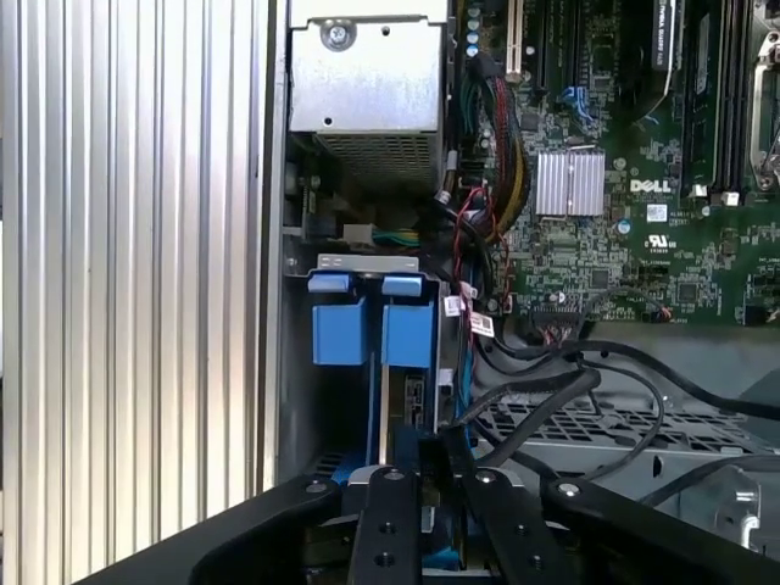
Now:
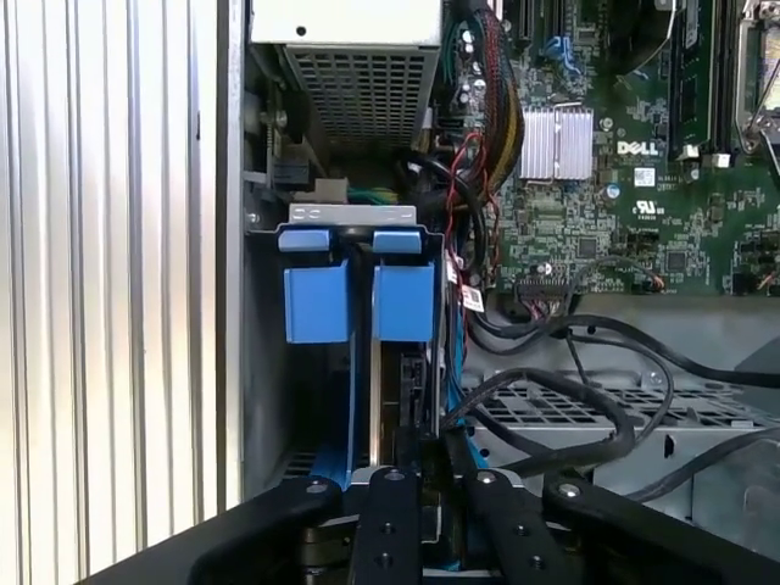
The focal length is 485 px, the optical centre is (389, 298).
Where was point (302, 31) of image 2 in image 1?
[329, 121]
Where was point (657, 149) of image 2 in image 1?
[670, 186]
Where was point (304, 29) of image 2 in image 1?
[330, 120]
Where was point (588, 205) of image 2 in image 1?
[601, 239]
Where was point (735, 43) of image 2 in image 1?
[748, 87]
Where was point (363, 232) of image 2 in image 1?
[377, 276]
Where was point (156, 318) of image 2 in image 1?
[218, 332]
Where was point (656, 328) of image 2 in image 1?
[669, 354]
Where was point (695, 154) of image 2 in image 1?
[703, 193]
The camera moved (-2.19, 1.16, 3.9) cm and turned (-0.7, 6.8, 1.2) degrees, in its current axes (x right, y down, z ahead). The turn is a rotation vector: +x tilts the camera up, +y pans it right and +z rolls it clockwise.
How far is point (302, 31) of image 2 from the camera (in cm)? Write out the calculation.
Same point in image 1: (329, 121)
Lens distortion: small
With the camera's turn undone = (329, 121) rotated by (0.7, -6.8, -1.2) degrees = (265, 112)
Shift in y = 112 − 31 = 81 px
Pixels from centre = 112 − 298 = -186 px
Depth = (focal length × move down − pixels from centre × move ahead) / shift = (485 × 1.16 − (-186) × 3.9) / 81 = (562.6 − (-725.4)) / 81 = 1288 / 81 = 15.9 cm
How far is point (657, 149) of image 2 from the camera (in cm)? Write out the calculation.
Same point in image 1: (670, 186)
Lens distortion: small
With the camera's turn undone = (670, 186) rotated by (0.7, -6.8, -1.2) degrees = (596, 181)
Shift in x = 596 − 657 = -61 px
Pixels from centre = 596 − 389 = 207 px
Depth = (focal length × move right − pixels from centre × move ahead) / shift = (485 × (-2.19) − 207 × 3.9) / (-61) = (-1062.15 − 807.3) / (-61) = -1869.45 / (-61) = 30.6 cm
